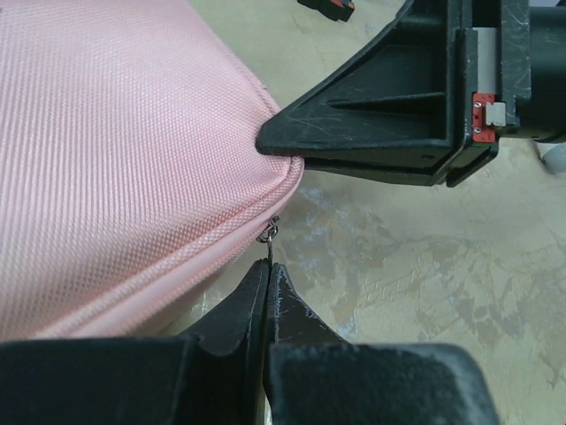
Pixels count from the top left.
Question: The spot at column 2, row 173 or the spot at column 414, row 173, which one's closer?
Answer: The spot at column 2, row 173

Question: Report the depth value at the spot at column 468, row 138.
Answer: 0.127 meters

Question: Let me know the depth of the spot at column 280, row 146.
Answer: 0.151 meters

